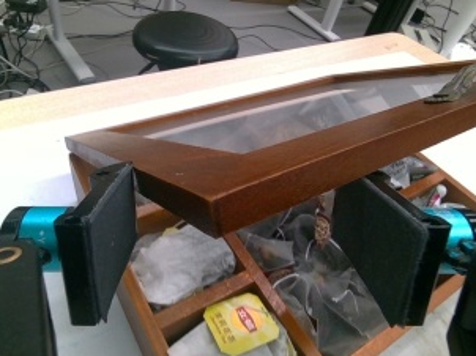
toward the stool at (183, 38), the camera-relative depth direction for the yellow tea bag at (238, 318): farther
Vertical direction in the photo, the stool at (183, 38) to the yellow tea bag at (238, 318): down.
